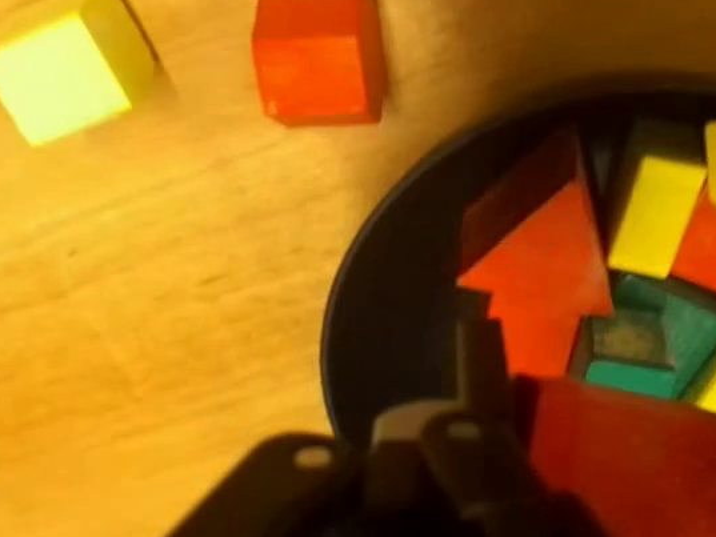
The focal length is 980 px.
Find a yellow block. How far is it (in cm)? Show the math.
Pixel: (68, 64)
Edge pixels: (37, 2), (97, 121)
Size in pixels = √((97 - 37)² + (121 - 2)²) = 133 px
Actual size ≈ 3.6 cm
Distance = focal length × actual size / size in pixels = 980 × 3.6 / 133 = 26.5 cm
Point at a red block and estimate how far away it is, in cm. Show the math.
Pixel: (318, 20)
Edge pixels: (254, 57), (382, 52)
Size in pixels = √((382 - 254)² + (57 - 52)²) = 128 px
Actual size ≈ 3.5 cm
Distance = focal length × actual size / size in pixels = 980 × 3.5 / 128 = 26.8 cm
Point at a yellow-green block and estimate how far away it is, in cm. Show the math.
Pixel: (660, 167)
Edge pixels: (638, 274), (672, 123)
Size in pixels = √((672 - 638)² + (274 - 123)²) = 155 px
Actual size ≈ 4.3 cm
Distance = focal length × actual size / size in pixels = 980 × 4.3 / 155 = 27.2 cm
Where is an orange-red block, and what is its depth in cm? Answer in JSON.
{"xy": [672, 471], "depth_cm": 15.0}
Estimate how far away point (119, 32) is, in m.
0.273
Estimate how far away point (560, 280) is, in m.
0.271
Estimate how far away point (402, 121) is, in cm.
29.5
